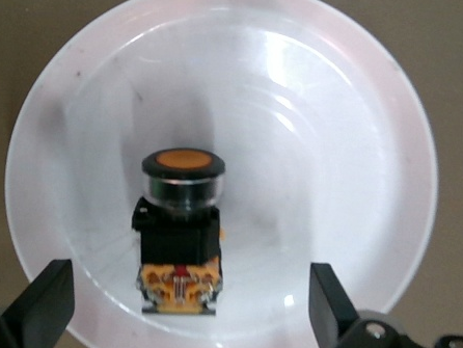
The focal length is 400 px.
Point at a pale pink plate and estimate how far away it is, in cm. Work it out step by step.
Location: (354, 82)
Endpoints: (5, 177), (437, 177)
Apparent size = 437 - 5 = 432 px
True size ≈ 18.3 cm
Distance from the camera = focal length * true size / apparent size = 400 * 18.3 / 432 = 16.9 cm
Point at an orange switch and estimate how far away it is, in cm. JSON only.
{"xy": [182, 224], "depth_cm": 16.0}
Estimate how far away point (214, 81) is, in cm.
16.9
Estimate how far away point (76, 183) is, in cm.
17.7
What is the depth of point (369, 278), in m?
0.187
